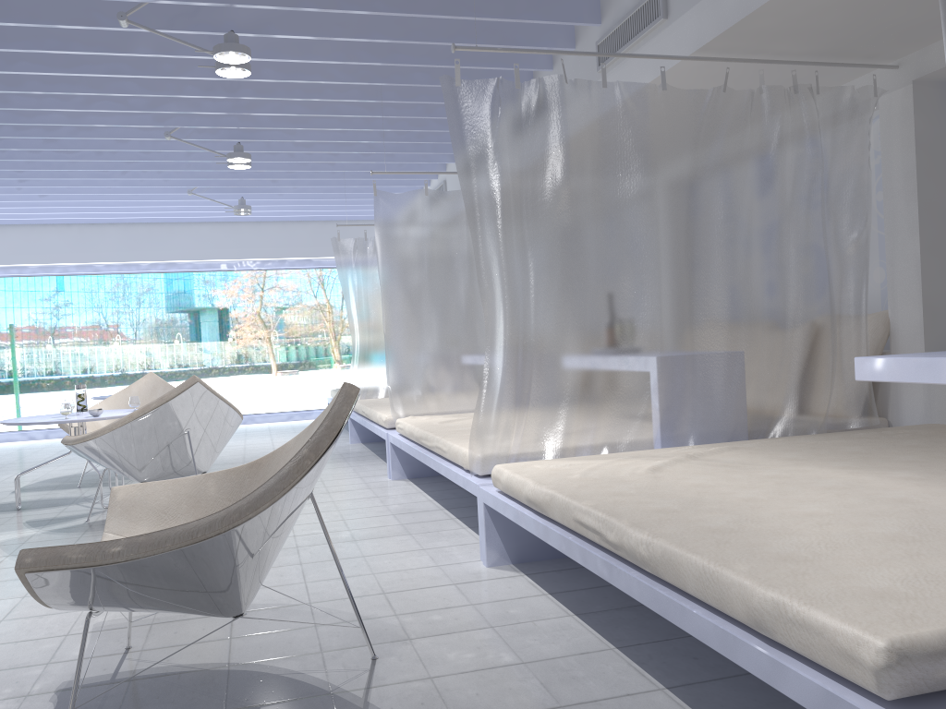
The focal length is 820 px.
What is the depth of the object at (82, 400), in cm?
501.6
